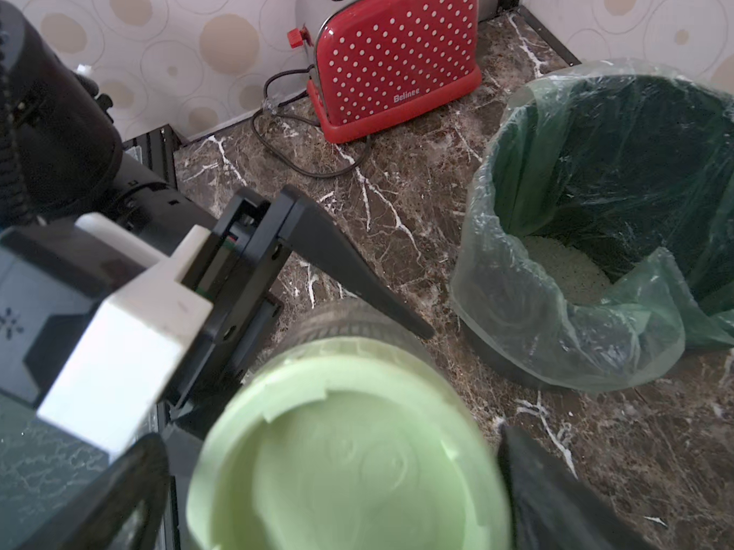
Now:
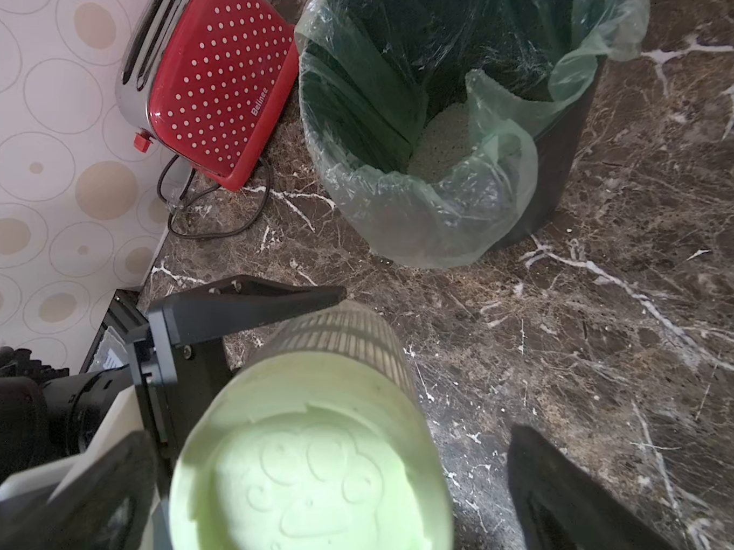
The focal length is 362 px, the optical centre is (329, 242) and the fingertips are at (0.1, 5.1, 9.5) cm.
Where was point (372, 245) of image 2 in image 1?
[452, 292]
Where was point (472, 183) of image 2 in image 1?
[605, 331]
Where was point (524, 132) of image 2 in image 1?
[683, 333]
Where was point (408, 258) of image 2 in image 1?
[479, 330]
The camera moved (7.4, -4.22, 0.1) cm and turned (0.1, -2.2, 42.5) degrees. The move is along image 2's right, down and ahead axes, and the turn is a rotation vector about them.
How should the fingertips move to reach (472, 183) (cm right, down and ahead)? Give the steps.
Same point in image 1: (605, 331)
Lens distortion: small
Corrected for the turn = (605, 331) rotated by (-0.1, 2.2, -42.5) degrees = (614, 113)
Shift in x = 614 - 472 = 142 px
Pixels from centre = 614 - 329 = 285 px
Depth = (focal length * move right - pixels from centre * move ahead) / shift = (362 * 7.4 - 285 * 0.1) / 142 = (2678.8 - 28.5) / 142 = 2650.3 / 142 = 18.7 cm
Right of the camera: about 7.4 cm
Down from the camera: about -2.8 cm
Offset = (right, down, depth) - fingertips = (7.4, -2.8, 18.7) - (0.1, 5.1, 9.5) = (7.3, -7.9, 9.2) cm
Would the fingertips close on that exact spot? no
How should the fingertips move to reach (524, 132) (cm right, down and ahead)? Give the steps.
Same point in image 1: (683, 333)
Lens distortion: small
Corrected for the turn = (683, 333) rotated by (-0.1, 2.2, -42.5) degrees = (677, 59)
Shift in x = 677 - 524 = 153 px
Pixels from centre = 677 - 329 = 348 px
Depth = (focal length * move right - pixels from centre * move ahead) / shift = (362 * 7.4 - 348 * 0.1) / 153 = (2678.8 - 34.8) / 153 = 2644 / 153 = 17.3 cm
Right of the camera: about 9.3 cm
Down from the camera: about -4.9 cm
Offset = (right, down, depth) - fingertips = (9.3, -4.9, 17.3) - (0.1, 5.1, 9.5) = (9.2, -10.0, 7.8) cm
Would the fingertips close on that exact spot? no
